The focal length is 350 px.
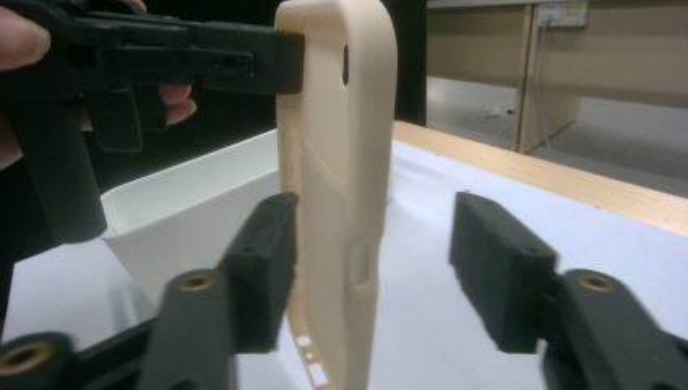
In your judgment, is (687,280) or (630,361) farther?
(687,280)

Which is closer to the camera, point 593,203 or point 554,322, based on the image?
point 554,322

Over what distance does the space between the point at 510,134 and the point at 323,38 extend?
6.617ft

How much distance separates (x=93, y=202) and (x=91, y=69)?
8.0 centimetres

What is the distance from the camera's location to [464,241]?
0.303 ft

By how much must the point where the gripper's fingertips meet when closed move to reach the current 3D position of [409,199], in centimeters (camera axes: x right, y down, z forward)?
(6.7, -0.2, 28.9)

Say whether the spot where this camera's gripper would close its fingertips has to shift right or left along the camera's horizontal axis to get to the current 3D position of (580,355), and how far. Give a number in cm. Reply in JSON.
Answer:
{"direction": "right", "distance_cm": 2.8}

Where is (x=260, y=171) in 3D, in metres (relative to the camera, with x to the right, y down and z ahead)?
(-0.091, -0.026, 0.389)

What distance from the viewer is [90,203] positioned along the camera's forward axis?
17.3 cm

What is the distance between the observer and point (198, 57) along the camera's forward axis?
13.4 cm

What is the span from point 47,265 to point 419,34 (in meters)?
1.267

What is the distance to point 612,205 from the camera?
1.190 ft

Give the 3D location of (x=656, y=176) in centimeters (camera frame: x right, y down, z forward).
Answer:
(125.3, -7.5, 140.0)

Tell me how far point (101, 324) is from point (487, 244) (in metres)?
0.352

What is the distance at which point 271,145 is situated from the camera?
1.280ft

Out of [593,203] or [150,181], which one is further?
[593,203]

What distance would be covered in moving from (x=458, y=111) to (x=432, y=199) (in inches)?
82.05

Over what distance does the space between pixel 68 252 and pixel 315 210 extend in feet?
1.353

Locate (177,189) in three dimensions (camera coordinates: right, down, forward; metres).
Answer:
(-0.162, -0.006, 0.345)

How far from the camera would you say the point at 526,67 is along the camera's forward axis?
4.978ft

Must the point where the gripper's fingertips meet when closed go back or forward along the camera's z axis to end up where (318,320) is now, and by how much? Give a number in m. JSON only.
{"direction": "forward", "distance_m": 0.044}

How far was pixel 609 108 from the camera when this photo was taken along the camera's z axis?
1996 mm

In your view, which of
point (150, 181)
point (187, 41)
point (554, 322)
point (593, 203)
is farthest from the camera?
point (593, 203)

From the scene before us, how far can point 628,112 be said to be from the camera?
190.8 centimetres

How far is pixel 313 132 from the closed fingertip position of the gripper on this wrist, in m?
0.049

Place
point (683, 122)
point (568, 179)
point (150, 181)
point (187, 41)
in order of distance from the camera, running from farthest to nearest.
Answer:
point (683, 122), point (568, 179), point (150, 181), point (187, 41)

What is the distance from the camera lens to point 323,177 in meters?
0.137
